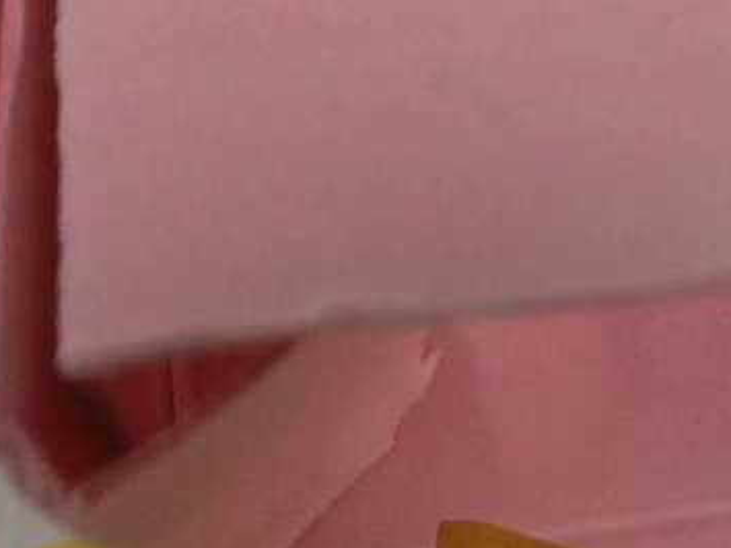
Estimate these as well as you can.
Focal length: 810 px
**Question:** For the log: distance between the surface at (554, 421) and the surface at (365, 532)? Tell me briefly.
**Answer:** Roughly 0.04 meters in a straight line.

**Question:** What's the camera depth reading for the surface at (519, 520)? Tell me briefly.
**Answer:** Roughly 0.13 meters.

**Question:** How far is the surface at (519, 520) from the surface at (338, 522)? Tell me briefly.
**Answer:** Roughly 0.03 meters in a straight line.

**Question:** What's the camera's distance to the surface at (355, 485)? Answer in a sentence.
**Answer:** The depth is 0.13 meters.

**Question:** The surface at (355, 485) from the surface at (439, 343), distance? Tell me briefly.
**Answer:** 0.03 meters

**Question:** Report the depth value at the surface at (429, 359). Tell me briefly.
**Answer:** Maybe 0.14 meters.

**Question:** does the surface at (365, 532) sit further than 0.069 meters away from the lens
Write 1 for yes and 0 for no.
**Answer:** 1

